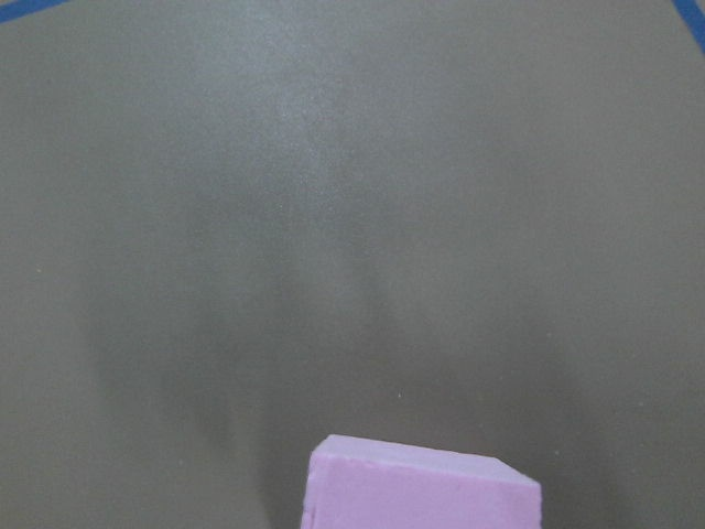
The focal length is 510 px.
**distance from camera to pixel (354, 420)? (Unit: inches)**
~7.9 inches

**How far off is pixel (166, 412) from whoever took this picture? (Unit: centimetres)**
~20.5 centimetres

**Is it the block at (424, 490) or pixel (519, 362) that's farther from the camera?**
Pixel (519, 362)

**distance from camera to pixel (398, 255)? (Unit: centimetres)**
~21.7 centimetres

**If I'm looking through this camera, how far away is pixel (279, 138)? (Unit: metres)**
~0.233 metres

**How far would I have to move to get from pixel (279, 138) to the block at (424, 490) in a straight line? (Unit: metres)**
~0.163 metres

